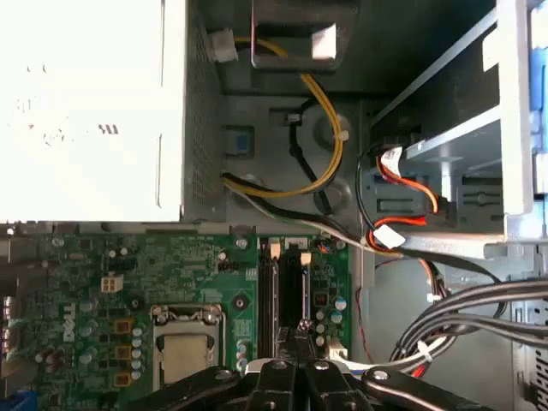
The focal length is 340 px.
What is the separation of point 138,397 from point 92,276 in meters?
0.093

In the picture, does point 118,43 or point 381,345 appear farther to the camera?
point 381,345

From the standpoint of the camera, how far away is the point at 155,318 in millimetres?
242

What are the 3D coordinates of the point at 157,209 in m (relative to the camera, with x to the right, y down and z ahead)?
(-0.036, 0.000, 0.107)

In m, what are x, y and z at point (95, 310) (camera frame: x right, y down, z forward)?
(-0.127, 0.072, 0.242)

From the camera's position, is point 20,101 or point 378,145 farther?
point 378,145

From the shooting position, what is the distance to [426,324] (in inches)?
7.93

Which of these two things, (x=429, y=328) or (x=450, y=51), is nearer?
(x=450, y=51)

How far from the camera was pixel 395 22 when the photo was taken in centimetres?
16.2

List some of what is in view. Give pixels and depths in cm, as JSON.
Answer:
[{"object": "power supply", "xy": [85, 103], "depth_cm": 10.7}]

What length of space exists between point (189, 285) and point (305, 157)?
5.12 inches

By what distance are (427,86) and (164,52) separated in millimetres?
132

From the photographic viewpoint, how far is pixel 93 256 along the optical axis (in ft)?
0.797

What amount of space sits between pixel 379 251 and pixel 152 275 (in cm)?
16.2

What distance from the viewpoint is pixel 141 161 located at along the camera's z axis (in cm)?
10.7

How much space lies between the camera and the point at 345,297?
252 mm

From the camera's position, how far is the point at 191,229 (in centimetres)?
24.9

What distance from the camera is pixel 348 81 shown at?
0.236 metres
